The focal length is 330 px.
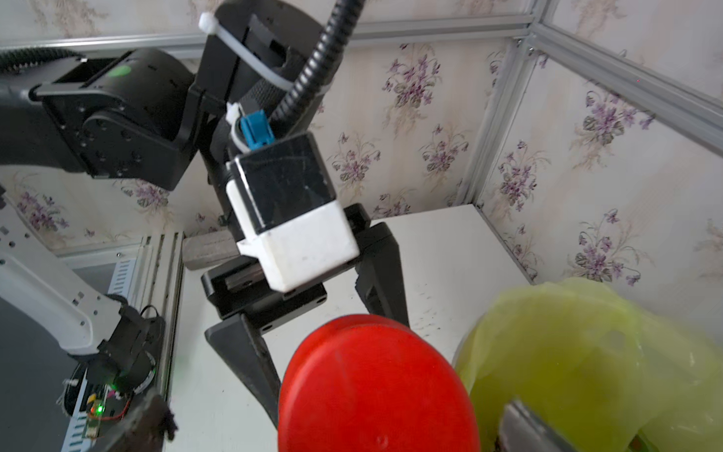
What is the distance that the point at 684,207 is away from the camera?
19.62 inches

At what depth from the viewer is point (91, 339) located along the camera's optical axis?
0.377 metres

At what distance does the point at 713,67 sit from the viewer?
0.454 m

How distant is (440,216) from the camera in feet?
2.784

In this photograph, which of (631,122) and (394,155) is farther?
(394,155)

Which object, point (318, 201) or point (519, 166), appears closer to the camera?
point (318, 201)

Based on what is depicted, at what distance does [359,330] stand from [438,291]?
0.605 meters

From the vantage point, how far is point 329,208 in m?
0.127

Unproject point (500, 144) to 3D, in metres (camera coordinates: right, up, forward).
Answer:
(0.311, 0.173, 0.797)

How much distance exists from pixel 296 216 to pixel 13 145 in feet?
0.678

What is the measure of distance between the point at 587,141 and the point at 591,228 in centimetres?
14.1

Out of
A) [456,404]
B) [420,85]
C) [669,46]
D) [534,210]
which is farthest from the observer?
[534,210]

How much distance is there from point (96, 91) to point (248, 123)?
0.367 feet

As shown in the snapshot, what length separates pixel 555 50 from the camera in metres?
0.618

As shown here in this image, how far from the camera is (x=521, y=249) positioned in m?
0.778

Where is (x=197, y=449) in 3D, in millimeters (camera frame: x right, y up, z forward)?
(-240, -303, 458)

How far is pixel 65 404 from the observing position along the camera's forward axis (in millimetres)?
471

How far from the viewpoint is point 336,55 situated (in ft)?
0.402

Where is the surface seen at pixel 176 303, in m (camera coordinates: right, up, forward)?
(-0.362, -0.141, 0.614)

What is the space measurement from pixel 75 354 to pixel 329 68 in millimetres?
483

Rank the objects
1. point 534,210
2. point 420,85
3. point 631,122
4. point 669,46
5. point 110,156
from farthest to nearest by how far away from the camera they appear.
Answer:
point 534,210, point 420,85, point 631,122, point 669,46, point 110,156

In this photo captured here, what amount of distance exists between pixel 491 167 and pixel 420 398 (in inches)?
31.50
